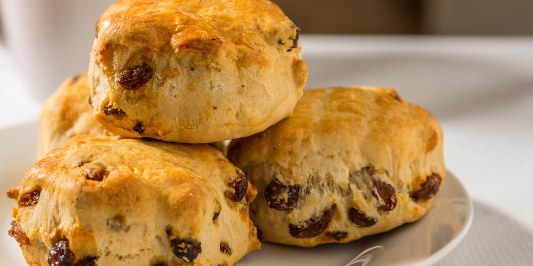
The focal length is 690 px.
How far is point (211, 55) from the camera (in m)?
0.186
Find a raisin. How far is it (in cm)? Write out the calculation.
Position in the image: (313, 225)
Edge pixels: (292, 236), (334, 214)
Size in the image = sqrt((334 - 292)^2 + (236 - 214)^2) = 47 px
Actual size ≈ 1.4 cm
Distance = focal length * actual size / size in the image = 690 * 1.4 / 47 = 20.6 cm
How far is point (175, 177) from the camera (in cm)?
17.5
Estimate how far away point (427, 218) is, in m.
0.217
